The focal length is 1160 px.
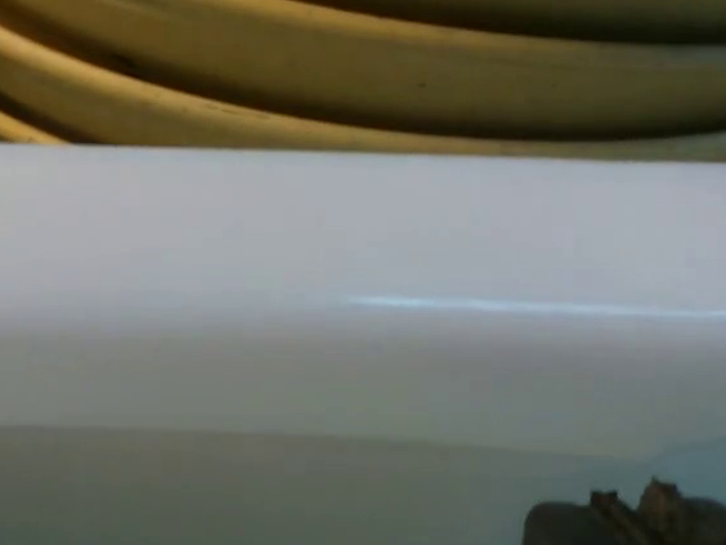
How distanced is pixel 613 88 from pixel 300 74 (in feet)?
0.155

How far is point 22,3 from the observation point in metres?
0.188

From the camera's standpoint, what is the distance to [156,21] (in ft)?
0.591

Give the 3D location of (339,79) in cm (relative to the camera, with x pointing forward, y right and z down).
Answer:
(18.1, -0.4, -3.0)

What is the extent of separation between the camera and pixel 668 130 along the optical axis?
0.196m

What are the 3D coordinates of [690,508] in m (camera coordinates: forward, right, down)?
(0.117, 0.031, 0.022)

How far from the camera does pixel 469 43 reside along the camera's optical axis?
0.176 m

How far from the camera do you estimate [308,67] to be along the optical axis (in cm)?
18.0

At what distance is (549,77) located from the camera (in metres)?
0.182

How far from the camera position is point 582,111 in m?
0.187

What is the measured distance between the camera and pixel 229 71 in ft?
0.601

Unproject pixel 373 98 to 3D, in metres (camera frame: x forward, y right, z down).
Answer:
(0.183, 0.002, -0.027)

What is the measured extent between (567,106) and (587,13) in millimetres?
14

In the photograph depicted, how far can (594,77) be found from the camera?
18.3 centimetres
